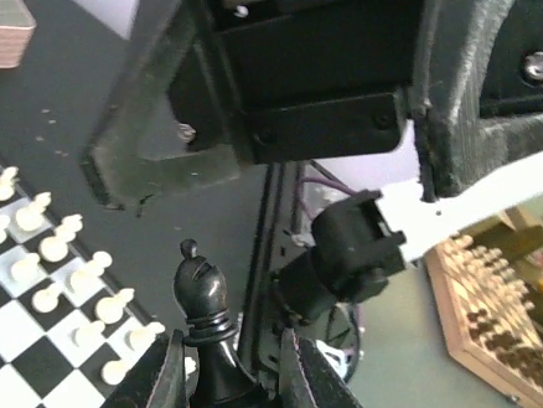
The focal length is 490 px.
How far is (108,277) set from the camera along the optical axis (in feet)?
1.25

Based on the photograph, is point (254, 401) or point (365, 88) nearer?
point (254, 401)

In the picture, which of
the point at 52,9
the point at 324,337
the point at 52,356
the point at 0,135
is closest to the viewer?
the point at 52,356

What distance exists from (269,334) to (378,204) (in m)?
0.16

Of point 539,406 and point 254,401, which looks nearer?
point 254,401

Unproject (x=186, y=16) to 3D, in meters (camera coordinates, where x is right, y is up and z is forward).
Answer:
(-0.024, 0.053, 0.134)

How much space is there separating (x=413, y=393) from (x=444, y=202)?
28.0cm

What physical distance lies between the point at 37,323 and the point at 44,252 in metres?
0.06

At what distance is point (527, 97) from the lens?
0.12 metres

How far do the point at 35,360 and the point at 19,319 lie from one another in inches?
1.16

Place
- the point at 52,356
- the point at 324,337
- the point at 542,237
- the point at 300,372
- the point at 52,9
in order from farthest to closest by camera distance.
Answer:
the point at 542,237, the point at 52,9, the point at 324,337, the point at 52,356, the point at 300,372

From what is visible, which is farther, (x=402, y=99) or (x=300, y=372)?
(x=402, y=99)

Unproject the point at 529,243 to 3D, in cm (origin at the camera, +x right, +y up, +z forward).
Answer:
(172.8, -26.5, 339.8)

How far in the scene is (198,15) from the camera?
0.464 feet

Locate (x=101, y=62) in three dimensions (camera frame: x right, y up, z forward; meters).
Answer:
(-0.205, 0.170, 0.566)

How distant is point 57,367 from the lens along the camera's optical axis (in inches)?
12.09

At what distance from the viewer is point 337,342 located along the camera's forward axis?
543 mm

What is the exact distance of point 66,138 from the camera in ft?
1.49

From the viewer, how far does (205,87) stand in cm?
14.9

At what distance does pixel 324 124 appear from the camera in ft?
0.52

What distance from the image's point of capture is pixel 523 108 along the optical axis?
121 mm

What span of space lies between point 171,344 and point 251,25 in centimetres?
10.8

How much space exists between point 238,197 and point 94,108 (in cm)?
19.7
